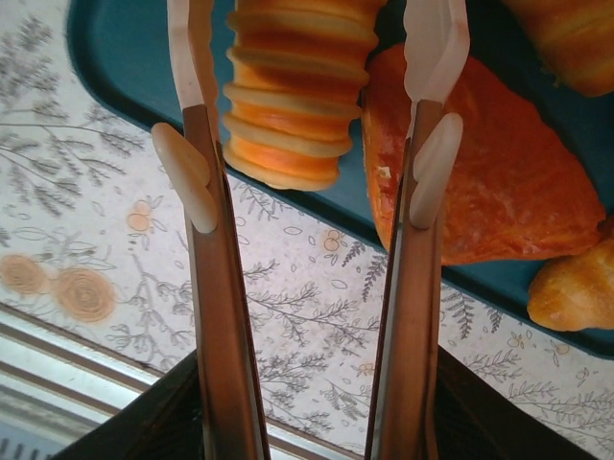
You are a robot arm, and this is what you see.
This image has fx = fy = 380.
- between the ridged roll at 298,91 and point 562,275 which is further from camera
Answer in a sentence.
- Comparing the ridged roll at 298,91 with point 562,275, the object at greater depth is point 562,275.
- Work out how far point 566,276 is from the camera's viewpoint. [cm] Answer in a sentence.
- The range from the camera to point 566,276 is 19.6 centimetres.
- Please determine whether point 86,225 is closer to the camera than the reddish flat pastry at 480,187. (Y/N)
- N
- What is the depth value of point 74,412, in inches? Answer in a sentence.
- The distance from the camera to point 74,412 is 10.4 inches.
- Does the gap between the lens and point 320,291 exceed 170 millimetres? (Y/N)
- Y
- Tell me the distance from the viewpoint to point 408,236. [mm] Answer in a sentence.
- The camera sees point 408,236 at a depth of 74 millimetres.
